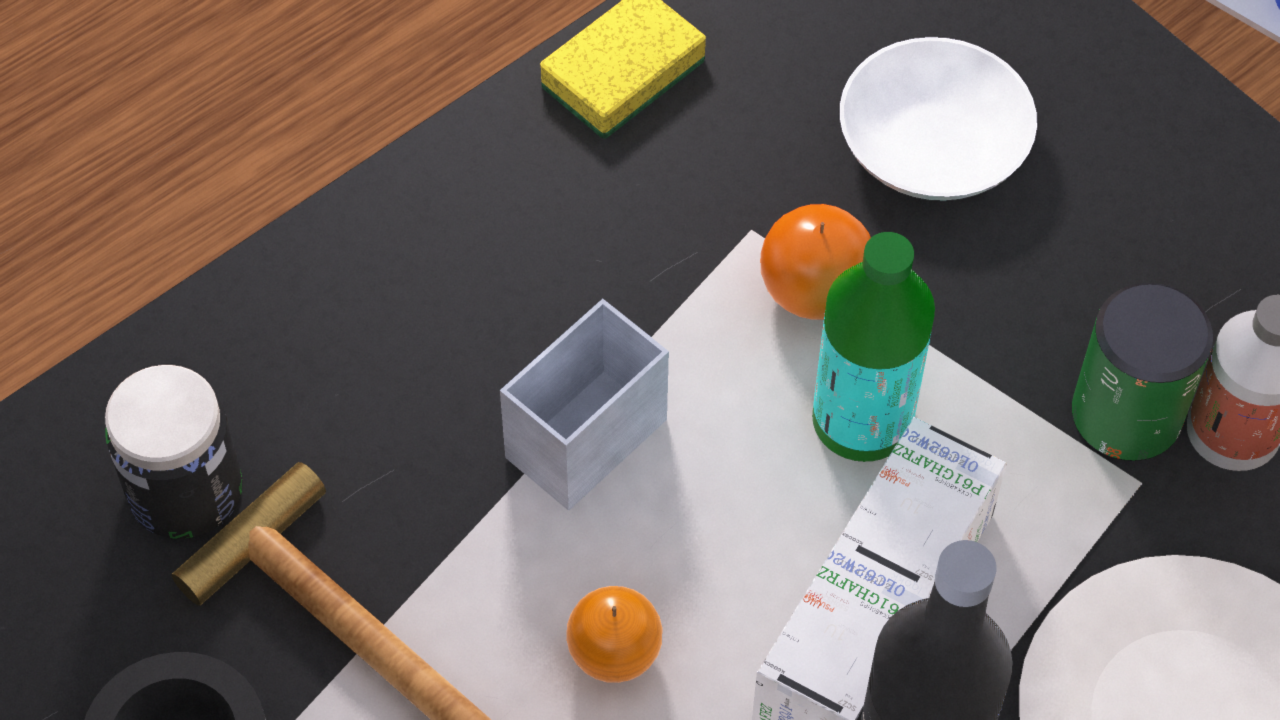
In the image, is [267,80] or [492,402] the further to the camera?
[267,80]

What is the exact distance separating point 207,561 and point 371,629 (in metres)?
0.116

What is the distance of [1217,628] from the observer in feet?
5.334

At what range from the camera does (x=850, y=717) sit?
4.981 ft

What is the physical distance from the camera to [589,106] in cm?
181.0

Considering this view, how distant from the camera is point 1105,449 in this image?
1.687 meters

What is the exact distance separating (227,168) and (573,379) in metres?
1.221

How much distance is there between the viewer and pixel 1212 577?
1634mm

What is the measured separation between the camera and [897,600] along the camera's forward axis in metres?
1.558

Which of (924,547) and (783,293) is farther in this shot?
(783,293)

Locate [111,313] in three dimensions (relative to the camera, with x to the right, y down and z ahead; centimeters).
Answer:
(-56.1, -4.9, 272.0)

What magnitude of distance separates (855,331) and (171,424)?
16.77 inches

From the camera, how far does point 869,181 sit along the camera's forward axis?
1.810 m

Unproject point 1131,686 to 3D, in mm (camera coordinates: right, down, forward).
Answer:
(308, 205, 1607)

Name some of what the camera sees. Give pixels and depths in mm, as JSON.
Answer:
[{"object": "sponge", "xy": [622, 63], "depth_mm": 1827}]

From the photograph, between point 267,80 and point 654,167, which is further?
point 267,80

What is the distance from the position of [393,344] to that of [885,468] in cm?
35.6

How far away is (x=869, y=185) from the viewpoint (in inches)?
71.21
